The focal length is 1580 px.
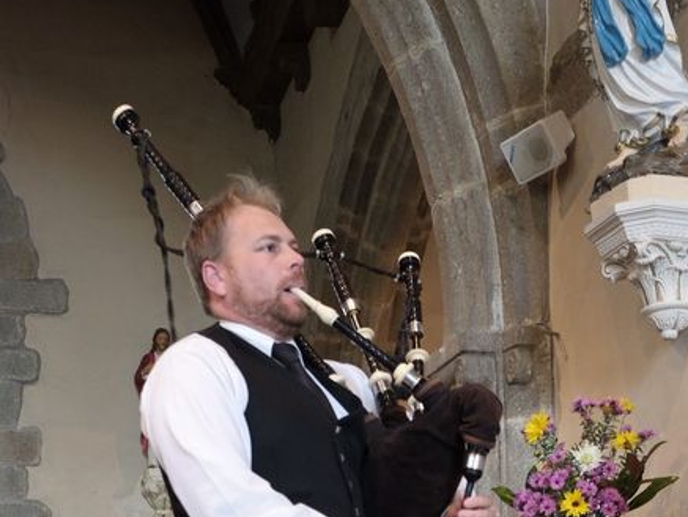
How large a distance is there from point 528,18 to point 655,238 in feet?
4.75

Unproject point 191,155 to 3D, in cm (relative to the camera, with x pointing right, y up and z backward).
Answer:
(-89, 60, -933)

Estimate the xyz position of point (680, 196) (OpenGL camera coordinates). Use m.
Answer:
(0.82, 0.15, -3.85)

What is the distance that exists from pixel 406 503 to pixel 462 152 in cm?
292

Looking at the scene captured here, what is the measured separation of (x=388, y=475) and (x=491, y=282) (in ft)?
9.12

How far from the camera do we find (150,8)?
9.55 meters

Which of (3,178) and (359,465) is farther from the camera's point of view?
(3,178)

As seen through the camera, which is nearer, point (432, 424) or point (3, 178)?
point (432, 424)

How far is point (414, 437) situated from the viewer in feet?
7.20

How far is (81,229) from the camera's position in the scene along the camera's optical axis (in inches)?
356

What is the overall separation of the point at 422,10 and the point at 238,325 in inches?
119

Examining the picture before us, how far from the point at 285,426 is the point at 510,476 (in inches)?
108

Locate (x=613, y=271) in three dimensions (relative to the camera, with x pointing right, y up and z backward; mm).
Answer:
(693, -34, -4060)

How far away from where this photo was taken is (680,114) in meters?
3.93

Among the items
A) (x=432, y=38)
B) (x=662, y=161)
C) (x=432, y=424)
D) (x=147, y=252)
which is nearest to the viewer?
(x=432, y=424)

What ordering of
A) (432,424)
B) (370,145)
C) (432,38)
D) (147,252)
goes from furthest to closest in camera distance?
(147,252), (370,145), (432,38), (432,424)

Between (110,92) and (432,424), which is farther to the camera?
(110,92)

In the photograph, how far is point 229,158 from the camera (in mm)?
9389

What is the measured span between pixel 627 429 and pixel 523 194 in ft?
4.74

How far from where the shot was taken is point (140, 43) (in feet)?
31.0

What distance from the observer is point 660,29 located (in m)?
3.92

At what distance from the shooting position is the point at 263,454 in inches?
85.8

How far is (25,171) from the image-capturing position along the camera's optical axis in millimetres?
9012
